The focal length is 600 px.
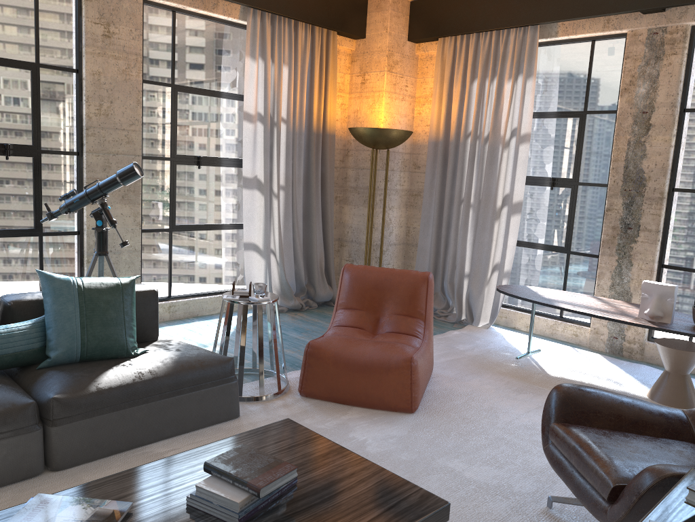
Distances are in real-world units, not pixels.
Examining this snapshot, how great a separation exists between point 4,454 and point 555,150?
487 cm

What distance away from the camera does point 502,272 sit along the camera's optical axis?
5.67m

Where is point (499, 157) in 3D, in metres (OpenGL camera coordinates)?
(1.43, 0.97, -5.64)

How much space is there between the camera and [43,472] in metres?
2.74

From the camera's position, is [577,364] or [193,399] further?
[577,364]

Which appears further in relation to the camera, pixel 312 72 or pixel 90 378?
pixel 312 72

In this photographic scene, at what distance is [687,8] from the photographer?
181 inches

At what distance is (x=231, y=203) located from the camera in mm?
5798

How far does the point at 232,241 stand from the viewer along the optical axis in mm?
5868

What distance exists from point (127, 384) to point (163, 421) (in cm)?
29

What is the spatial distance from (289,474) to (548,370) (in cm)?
312

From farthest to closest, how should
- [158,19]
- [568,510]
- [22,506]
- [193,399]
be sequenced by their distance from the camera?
[158,19]
[193,399]
[568,510]
[22,506]

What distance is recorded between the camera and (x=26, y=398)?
2.68 metres

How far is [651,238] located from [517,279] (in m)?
1.33

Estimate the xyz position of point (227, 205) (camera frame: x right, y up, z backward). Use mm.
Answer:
(-1153, 529, -5760)

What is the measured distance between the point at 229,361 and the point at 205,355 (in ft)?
0.43

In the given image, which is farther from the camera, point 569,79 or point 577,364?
point 569,79

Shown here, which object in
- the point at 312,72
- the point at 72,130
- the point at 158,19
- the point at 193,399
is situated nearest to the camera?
the point at 193,399

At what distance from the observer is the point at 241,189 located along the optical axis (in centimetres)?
585

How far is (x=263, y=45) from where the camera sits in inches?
218

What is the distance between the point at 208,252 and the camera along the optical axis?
570cm

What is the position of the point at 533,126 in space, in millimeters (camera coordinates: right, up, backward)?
(1759, 1272, -5682)

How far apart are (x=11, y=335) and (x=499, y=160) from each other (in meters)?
4.29
